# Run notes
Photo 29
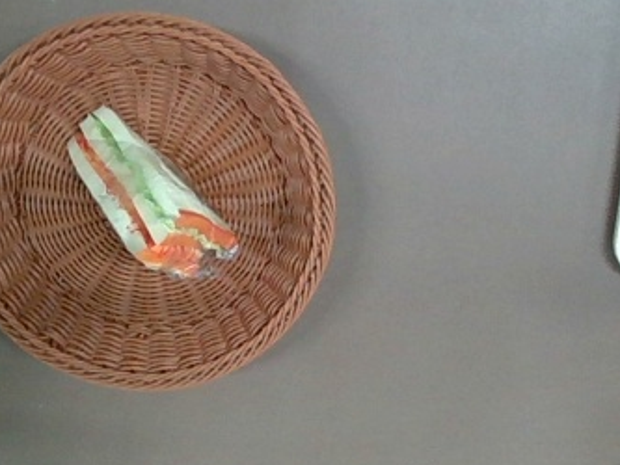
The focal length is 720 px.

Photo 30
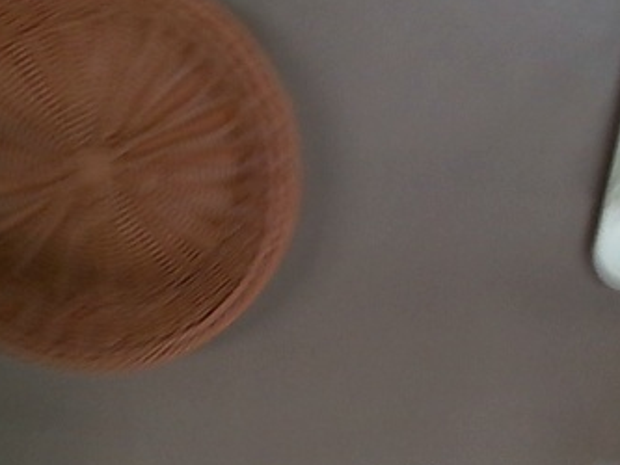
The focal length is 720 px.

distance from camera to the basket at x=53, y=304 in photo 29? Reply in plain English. Its depth is about 23.0 inches.
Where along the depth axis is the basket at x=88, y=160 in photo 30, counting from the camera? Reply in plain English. The camera is 20.8 inches from the basket at x=88, y=160 in photo 30.
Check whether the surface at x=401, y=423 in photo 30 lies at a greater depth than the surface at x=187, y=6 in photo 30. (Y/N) Y.
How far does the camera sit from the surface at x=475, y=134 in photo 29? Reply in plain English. 23.6 inches from the camera.
